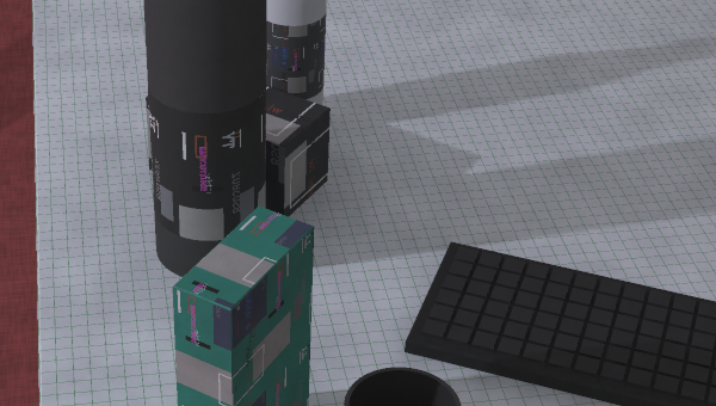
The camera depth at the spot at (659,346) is 41.8 inches.
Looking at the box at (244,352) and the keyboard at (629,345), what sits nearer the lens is the box.
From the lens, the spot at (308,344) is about 37.7 inches away.
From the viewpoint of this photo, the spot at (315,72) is 49.7 inches away.
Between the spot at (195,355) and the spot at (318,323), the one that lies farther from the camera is the spot at (318,323).
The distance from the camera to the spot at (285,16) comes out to 48.0 inches.
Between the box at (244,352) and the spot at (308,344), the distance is 3.8 inches.
